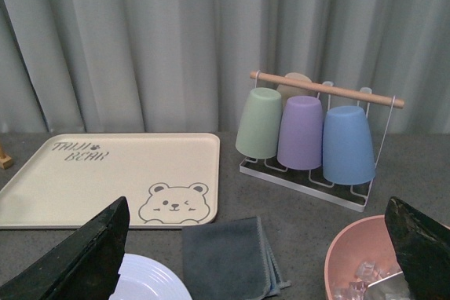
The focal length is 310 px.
> which direction should the robot hand go, and how much, to face the plate @ 150,292 straight on
Measure in centimetres. Reply in plain English.
Along its own axes, the gripper should go toward the plate @ 150,292 by 9.7 centimeters to the left and 27.7 centimeters down.
> Robot self-check: advance 30 centimeters in gripper direction; still short of the plate @ 150,292? (yes/no)
No
